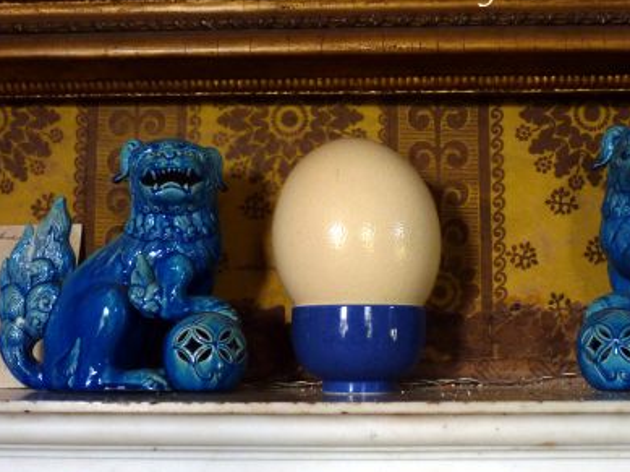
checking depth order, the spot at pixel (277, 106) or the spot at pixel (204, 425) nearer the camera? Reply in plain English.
The spot at pixel (204, 425) is closer.
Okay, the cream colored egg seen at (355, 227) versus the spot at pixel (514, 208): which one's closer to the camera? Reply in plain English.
Closer: the cream colored egg seen at (355, 227)
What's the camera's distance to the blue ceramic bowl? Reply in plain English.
About 115.4 cm.
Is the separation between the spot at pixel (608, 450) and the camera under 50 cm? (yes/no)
no
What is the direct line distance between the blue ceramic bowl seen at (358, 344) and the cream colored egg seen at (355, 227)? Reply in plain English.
I get 8.8 cm.
